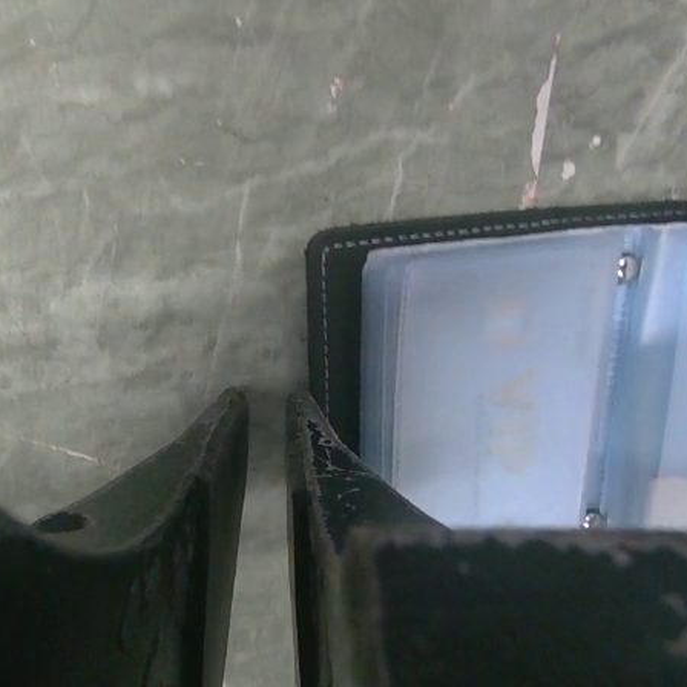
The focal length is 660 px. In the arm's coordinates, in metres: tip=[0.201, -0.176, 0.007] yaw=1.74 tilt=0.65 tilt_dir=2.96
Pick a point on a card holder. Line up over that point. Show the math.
Card holder: pixel (566, 353)
Where the gripper would land: (260, 394)
Error right in the image ≈ 0.070 m
Error up in the image ≈ 0.009 m
Image right, in the arm's axes = (cos(yaw), sin(yaw)) = (cos(1.74), sin(1.74)) = (-0.168, 0.986)
Image up, in the arm's axes = (-sin(yaw), cos(yaw)) = (-0.986, -0.168)
Move = error right × image right + error up × image up = 0.070 × (-0.168, 0.986) + 0.009 × (-0.986, -0.168) = (-0.021, 0.068) m
Target = tip + move = (0.201, -0.176) + (-0.021, 0.068) = (0.180, -0.108) m
Length of the move = √((-0.021)² + 0.068²) = 0.071 m
Already lined up (within 0.02 m)? 0.071 ≥ 0.02, so no
